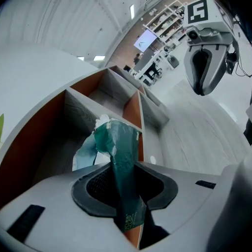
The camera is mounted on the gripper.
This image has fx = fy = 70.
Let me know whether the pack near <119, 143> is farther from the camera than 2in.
Yep
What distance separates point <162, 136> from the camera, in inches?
Approximately 20.6in
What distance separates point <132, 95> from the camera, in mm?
Approximately 421mm
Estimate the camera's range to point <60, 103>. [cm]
Approximately 11.8cm
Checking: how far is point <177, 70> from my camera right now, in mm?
Approximately 1674mm
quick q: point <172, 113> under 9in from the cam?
Nope
